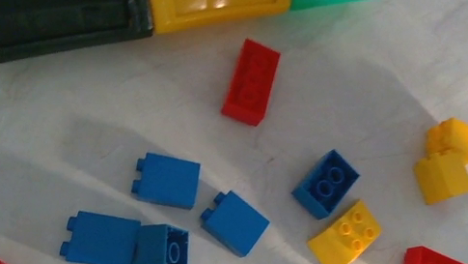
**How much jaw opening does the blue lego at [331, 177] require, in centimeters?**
3.4

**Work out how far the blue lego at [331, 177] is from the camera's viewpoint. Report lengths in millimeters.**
315

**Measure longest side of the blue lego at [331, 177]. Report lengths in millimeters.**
52

